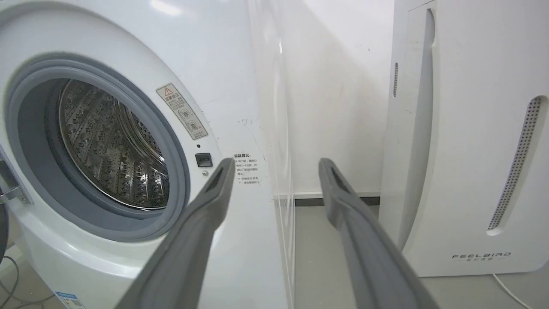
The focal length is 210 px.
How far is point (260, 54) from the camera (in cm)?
25.2
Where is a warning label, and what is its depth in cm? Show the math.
Position in the image: (182, 111)
Opposite edges: (163, 86), (202, 137)
Apparent size = √((202 - 163)² + (137 - 86)²) = 64 px
True size ≈ 8.2 cm
Distance = focal length · true size / apparent size = 210 · 8.2 / 64 = 26.9 cm
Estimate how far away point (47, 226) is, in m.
0.42
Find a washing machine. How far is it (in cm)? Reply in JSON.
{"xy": [240, 64], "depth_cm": 23.6}
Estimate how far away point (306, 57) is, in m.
0.70
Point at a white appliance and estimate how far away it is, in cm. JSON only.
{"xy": [472, 128], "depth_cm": 38.0}
